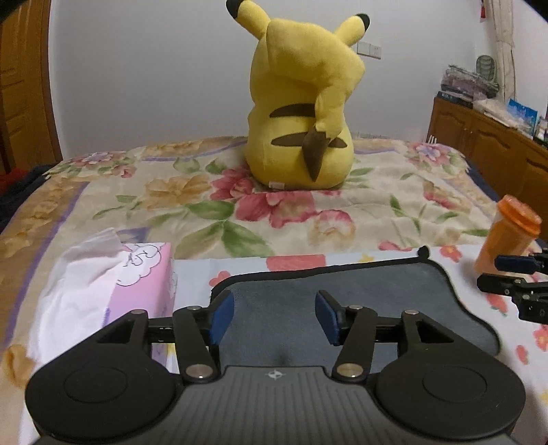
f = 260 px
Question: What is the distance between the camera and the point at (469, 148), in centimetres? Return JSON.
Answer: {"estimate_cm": 117}

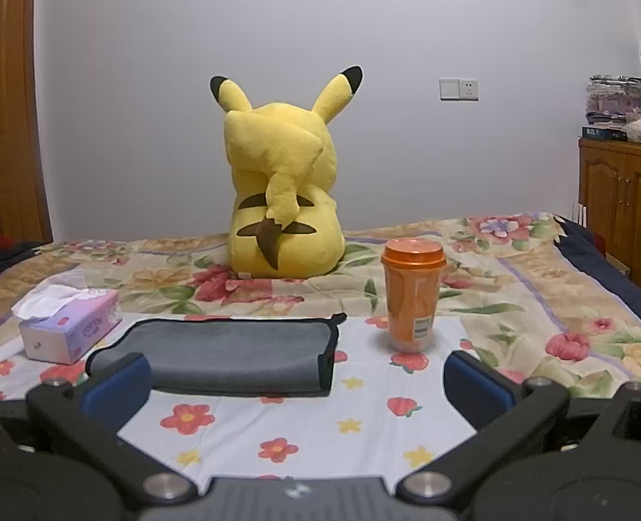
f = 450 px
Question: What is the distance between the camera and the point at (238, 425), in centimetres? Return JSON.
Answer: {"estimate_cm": 42}

